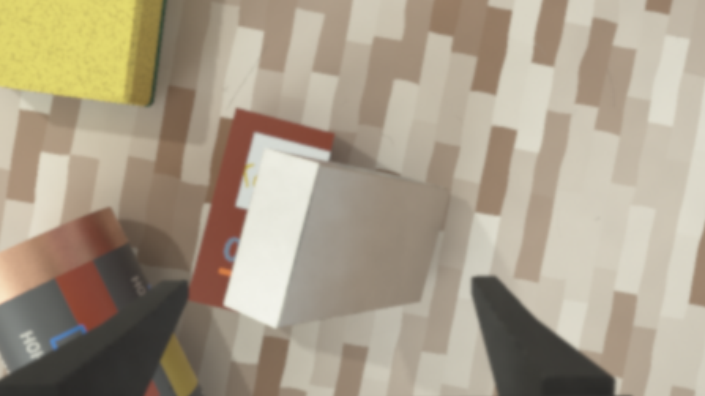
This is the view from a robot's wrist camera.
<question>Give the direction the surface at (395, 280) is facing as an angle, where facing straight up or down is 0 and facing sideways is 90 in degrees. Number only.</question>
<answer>57</answer>
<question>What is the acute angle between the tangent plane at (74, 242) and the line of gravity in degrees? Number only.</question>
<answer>45</answer>
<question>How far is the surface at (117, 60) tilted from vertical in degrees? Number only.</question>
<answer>90</answer>
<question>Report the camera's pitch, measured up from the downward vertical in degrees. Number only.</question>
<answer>5</answer>
